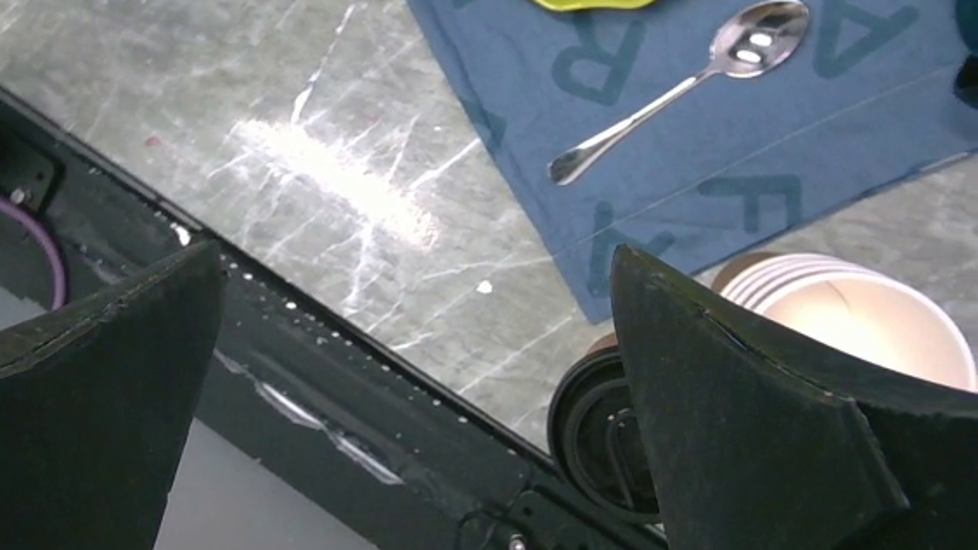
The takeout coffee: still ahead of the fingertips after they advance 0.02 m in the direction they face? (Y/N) Y
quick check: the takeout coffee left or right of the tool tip Right
